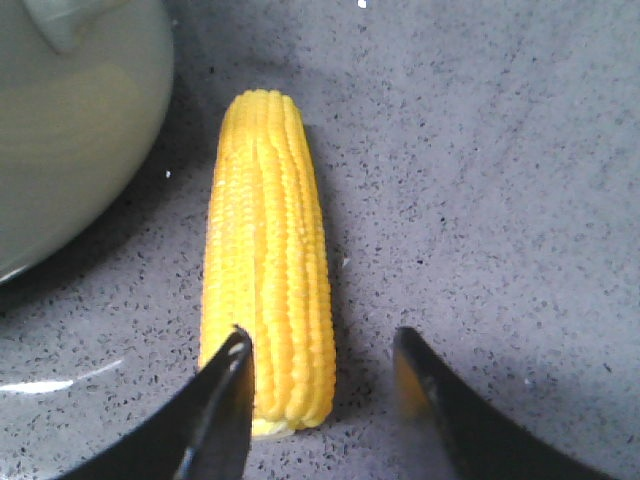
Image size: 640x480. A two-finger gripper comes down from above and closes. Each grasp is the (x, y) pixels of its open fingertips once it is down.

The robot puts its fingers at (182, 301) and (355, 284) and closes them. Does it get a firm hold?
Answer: Yes

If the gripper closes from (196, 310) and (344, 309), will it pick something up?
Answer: Yes

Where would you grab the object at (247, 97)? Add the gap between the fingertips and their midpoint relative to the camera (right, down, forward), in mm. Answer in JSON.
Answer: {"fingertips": [[189, 255], [349, 243]], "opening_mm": 71, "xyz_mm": [-24, 9, 217]}

